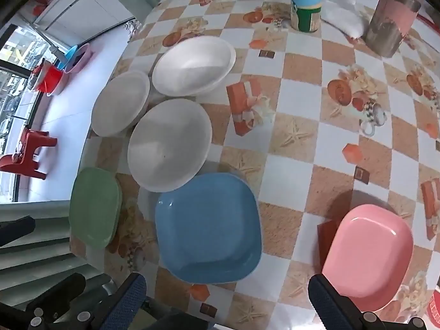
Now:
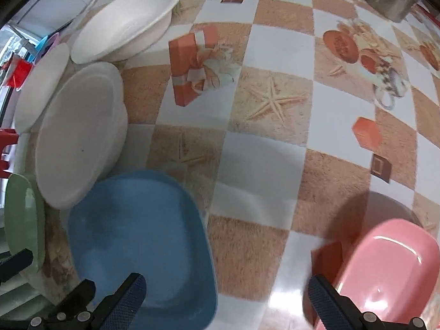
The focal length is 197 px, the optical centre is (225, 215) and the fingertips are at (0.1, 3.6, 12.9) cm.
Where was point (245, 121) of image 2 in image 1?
[279, 147]
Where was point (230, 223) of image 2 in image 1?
[269, 207]
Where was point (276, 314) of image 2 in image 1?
[296, 269]
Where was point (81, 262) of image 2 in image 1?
[164, 233]
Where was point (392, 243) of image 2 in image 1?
[370, 222]
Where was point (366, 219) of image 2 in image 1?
[351, 206]
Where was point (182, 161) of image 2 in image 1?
[241, 170]
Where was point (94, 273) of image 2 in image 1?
[172, 241]
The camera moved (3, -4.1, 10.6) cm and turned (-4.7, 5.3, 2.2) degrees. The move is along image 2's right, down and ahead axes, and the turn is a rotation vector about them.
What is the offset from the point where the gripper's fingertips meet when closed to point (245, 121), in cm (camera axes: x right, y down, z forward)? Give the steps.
In image 1: (279, 147)
Lens distortion: too large to triangulate
Estimated depth ≈ 14.6 cm
Right of the camera ≈ 1.7 cm
Down from the camera ≈ -7.6 cm
From the fingertips = (right, down, depth) - fingertips = (1.7, -7.6, 14.6) - (0.1, 3.6, 12.9) = (1.6, -11.2, 1.7) cm
Would the fingertips close on that exact spot? no
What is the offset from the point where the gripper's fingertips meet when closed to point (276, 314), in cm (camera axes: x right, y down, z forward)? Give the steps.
In image 1: (296, 269)
Lens distortion: too large to triangulate
Estimated depth ≈ 15.6 cm
Right of the camera ≈ 4.6 cm
Down from the camera ≈ 8.9 cm
From the fingertips = (right, down, depth) - fingertips = (4.6, 8.9, 15.6) - (0.1, 3.6, 12.9) = (4.5, 5.3, 2.7) cm
Would the fingertips close on that exact spot? no
